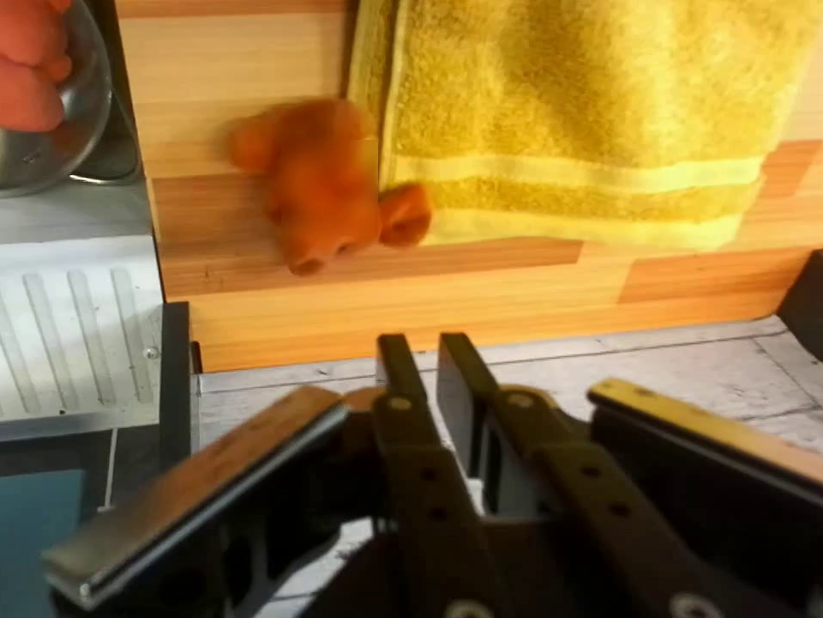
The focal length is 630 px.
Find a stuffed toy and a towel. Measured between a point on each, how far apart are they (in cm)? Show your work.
Stuffed toy: pixel (301, 144), depth ≈ 23.4 cm
Towel: pixel (579, 114), depth ≈ 24.1 cm
Difference in the image plane ≈ 10.7 cm
Depth difference = 24.1 − 23.4 = 0.7 cm
Straight-line distance = √(difference in the image plane² + depth difference²) = √(10.7² + 0.7²) = 10.7 cm
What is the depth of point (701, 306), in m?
0.34
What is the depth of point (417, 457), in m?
0.10
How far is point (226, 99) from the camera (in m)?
0.23
